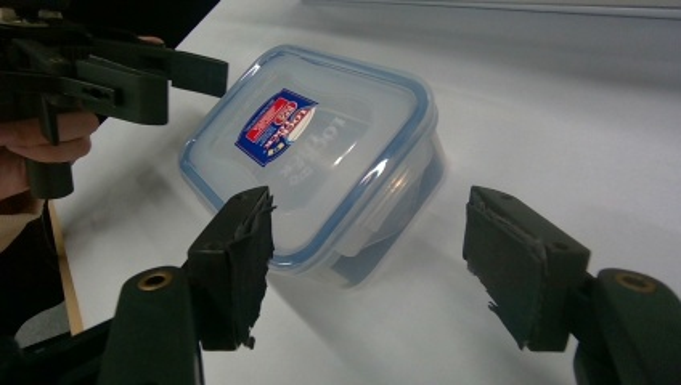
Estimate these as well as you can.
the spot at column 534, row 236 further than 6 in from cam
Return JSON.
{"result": false}
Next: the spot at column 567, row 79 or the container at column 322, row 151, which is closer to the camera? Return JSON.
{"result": "container at column 322, row 151"}
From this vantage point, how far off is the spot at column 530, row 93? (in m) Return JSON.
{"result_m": 0.166}
